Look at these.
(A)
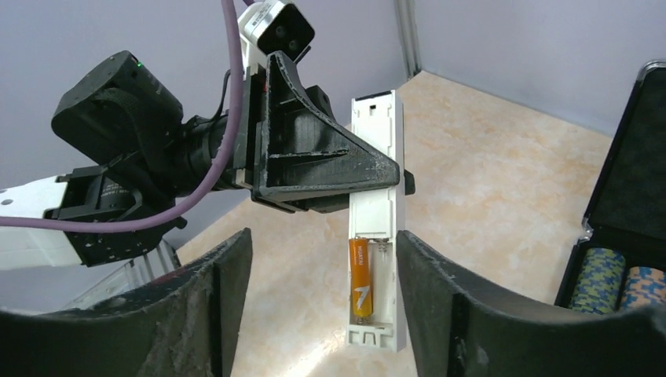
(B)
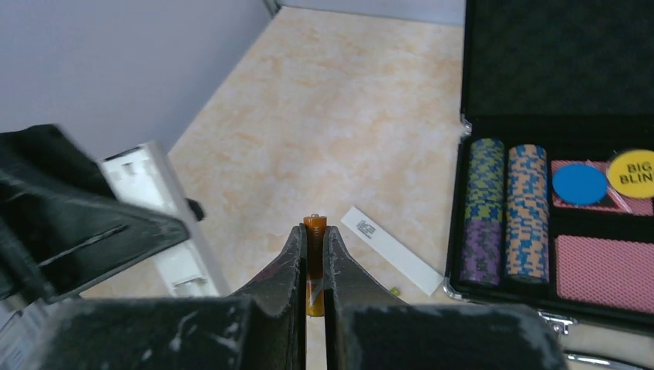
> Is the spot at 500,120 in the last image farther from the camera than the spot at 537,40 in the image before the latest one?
no
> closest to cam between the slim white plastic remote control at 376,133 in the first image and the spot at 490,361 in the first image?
the spot at 490,361 in the first image
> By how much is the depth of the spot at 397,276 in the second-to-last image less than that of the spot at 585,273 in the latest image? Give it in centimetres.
14.8 cm
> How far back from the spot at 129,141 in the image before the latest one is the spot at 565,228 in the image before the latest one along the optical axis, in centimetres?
~24.2 cm
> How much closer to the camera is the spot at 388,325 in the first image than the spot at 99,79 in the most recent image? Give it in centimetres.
38.6 cm
